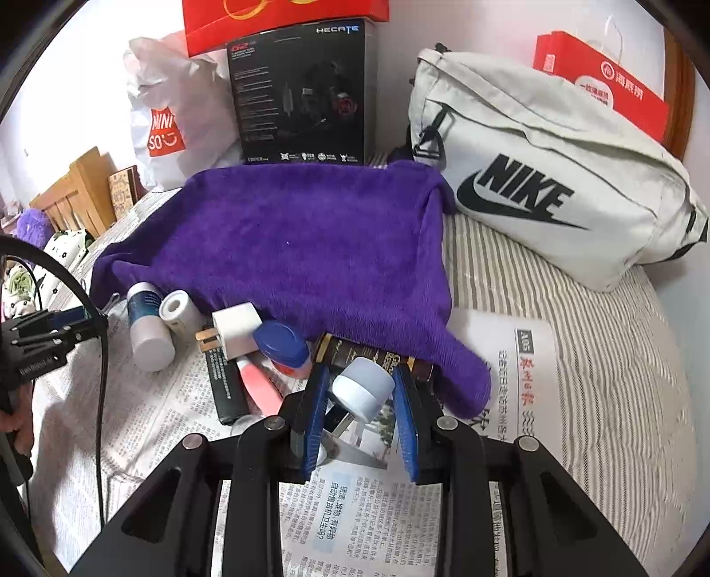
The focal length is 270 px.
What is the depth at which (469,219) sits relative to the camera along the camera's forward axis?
0.950ft

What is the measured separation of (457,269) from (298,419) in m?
0.204

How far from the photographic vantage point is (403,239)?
0.253 metres

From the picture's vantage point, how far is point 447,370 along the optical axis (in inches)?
5.89

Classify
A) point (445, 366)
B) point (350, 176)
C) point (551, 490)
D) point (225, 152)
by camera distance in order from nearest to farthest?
point (551, 490) → point (445, 366) → point (350, 176) → point (225, 152)

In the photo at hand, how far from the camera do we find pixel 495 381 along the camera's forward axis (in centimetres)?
16.1

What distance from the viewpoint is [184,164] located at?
0.335 metres

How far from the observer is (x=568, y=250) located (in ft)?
0.695

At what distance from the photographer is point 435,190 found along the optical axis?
25.6cm

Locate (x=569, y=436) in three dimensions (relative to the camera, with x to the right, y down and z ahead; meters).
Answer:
(0.145, 0.093, 0.131)

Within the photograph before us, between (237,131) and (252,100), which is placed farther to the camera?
(237,131)

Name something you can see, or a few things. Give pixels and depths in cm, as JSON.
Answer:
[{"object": "pink tube", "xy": [262, 384], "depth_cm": 15.4}, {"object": "pale blue lid", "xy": [364, 389], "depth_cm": 10.4}, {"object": "small white roll", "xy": [178, 311], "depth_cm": 16.7}, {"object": "white-and-teal bottle", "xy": [144, 324], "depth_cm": 15.5}, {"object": "blue domed cap", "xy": [282, 344], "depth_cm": 14.9}, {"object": "white boxy plug adapter", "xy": [233, 331], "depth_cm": 15.4}]

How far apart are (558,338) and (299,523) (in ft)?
0.750

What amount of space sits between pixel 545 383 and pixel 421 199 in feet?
0.684

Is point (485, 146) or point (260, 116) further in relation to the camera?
point (260, 116)

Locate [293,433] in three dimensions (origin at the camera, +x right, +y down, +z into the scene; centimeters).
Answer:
(-1.9, 3.7, 6.9)

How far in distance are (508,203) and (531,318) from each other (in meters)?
0.119

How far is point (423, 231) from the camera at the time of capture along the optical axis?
0.746 feet
